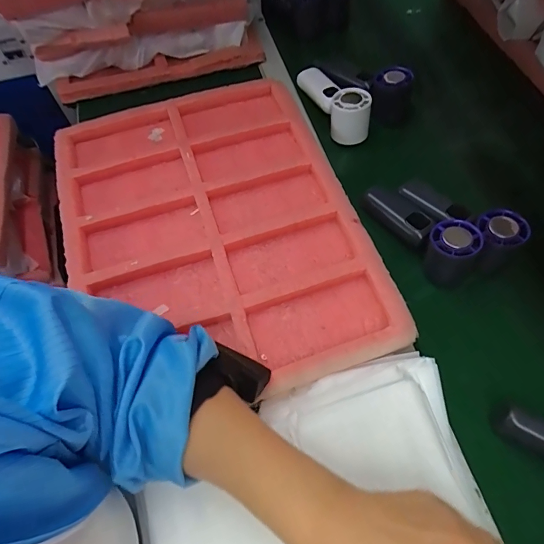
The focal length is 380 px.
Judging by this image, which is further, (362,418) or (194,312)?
(194,312)

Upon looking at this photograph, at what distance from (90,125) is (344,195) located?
0.361 metres

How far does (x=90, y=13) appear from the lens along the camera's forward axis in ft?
1.728

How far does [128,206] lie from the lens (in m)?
0.463

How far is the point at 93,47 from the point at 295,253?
45.2 centimetres

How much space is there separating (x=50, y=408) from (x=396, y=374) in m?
0.279

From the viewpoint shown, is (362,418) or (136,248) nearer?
(362,418)

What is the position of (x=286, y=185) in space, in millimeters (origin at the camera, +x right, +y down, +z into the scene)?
(19, -112, 498)

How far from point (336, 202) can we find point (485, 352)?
10.74 inches

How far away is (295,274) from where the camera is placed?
1.406ft

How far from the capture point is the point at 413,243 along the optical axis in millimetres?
456

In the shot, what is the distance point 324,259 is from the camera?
444mm

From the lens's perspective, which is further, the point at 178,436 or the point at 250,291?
the point at 250,291

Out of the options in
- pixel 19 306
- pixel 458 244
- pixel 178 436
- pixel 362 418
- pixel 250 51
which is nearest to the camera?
pixel 19 306

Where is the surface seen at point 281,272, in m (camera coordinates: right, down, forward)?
(0.011, 0.001, 0.438)

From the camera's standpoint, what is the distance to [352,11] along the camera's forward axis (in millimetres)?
753

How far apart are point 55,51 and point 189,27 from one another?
0.206 m

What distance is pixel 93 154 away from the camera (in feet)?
1.692

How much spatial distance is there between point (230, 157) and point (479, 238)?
1.101 feet

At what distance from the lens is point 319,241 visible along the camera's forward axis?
45.6 cm

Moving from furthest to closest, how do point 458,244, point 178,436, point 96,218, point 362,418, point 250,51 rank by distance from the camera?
point 250,51 > point 96,218 > point 458,244 > point 362,418 > point 178,436

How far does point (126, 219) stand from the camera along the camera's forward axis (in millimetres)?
464

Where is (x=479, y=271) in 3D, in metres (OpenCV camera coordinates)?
(0.255, 0.000, 0.472)
